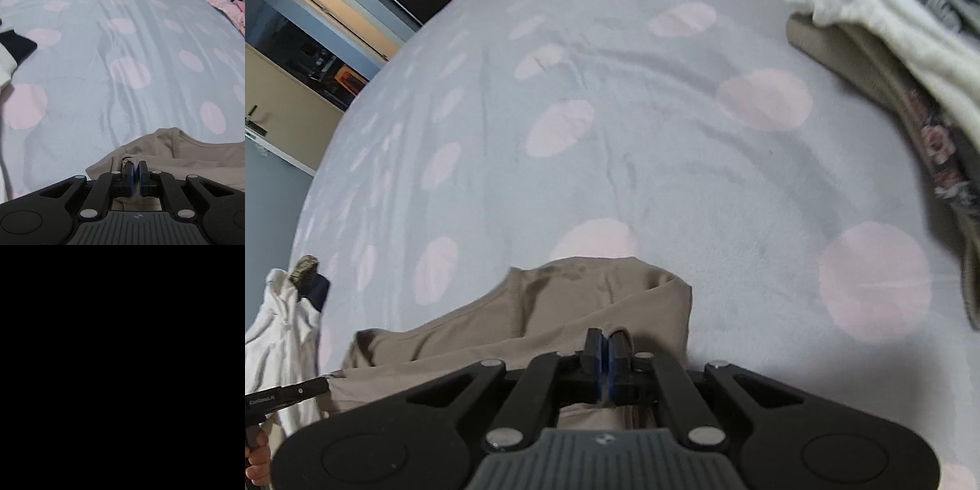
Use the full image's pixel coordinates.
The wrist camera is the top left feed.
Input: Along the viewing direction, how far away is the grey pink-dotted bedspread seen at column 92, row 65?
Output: 255 mm
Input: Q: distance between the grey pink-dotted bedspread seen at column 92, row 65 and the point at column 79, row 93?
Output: 59 mm
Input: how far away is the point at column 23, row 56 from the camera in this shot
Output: 224 mm
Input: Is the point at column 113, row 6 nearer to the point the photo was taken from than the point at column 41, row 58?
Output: no
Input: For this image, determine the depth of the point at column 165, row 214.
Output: 58 mm
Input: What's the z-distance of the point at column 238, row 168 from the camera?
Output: 230 mm
